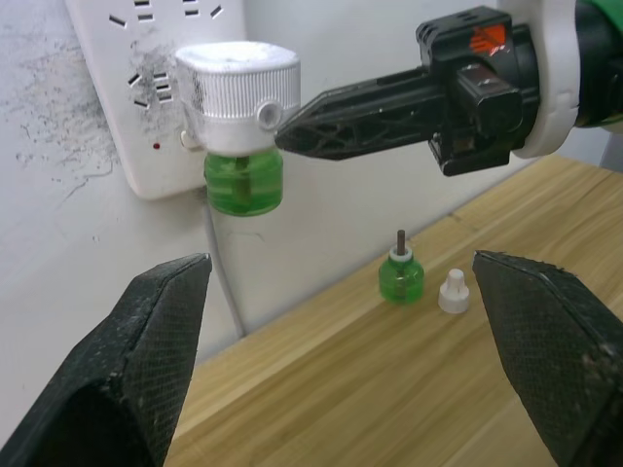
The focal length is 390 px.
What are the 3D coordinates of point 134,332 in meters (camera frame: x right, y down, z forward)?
(-0.029, 0.017, 0.064)

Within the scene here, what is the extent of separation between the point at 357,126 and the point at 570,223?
407mm

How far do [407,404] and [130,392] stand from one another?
0.274 m

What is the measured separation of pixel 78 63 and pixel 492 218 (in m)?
0.440

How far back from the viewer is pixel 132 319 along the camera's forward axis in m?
0.066

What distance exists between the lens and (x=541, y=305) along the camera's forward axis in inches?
2.91

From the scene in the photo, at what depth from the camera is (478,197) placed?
51.1cm

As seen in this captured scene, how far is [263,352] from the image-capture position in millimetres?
348

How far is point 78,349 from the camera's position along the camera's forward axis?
0.063 meters

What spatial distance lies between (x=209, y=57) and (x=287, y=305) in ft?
0.879

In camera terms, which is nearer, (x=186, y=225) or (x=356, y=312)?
(x=186, y=225)

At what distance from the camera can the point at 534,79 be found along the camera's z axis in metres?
0.134

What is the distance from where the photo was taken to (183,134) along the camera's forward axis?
0.739 feet

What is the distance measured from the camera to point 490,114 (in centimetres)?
12.3

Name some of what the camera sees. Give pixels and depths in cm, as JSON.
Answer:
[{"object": "green liquid bottle", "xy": [244, 181], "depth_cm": 19.9}, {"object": "small white cap", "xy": [453, 290], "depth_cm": 35.9}, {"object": "spare green bottle", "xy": [399, 277], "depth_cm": 37.1}]

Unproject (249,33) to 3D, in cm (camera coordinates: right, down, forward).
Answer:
(-3.9, -13.0, 25.3)

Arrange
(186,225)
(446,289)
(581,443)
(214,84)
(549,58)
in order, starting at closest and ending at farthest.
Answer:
(581,443) → (549,58) → (214,84) → (186,225) → (446,289)

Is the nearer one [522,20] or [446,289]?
[522,20]
